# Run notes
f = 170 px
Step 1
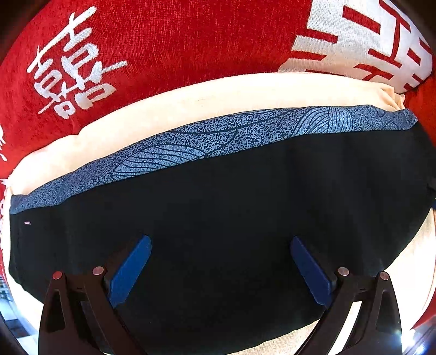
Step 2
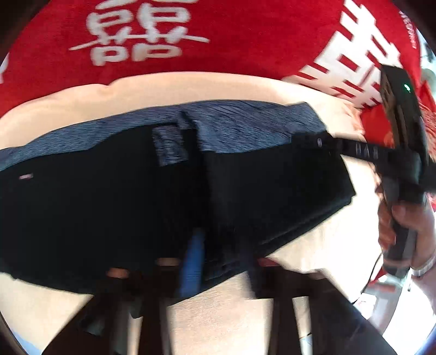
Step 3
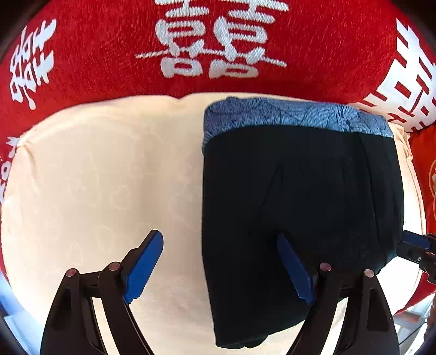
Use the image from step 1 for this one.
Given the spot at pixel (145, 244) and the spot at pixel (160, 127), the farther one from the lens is the spot at pixel (160, 127).
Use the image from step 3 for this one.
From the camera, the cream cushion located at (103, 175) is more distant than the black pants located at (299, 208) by 5.8 centimeters.
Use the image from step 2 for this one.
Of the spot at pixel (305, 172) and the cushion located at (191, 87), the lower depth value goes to the spot at pixel (305, 172).
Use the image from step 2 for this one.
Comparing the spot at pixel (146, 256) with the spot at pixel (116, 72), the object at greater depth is the spot at pixel (116, 72).
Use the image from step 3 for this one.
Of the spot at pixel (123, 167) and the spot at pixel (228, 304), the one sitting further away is the spot at pixel (123, 167).
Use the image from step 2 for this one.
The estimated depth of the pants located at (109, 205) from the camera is 12.4 centimeters.
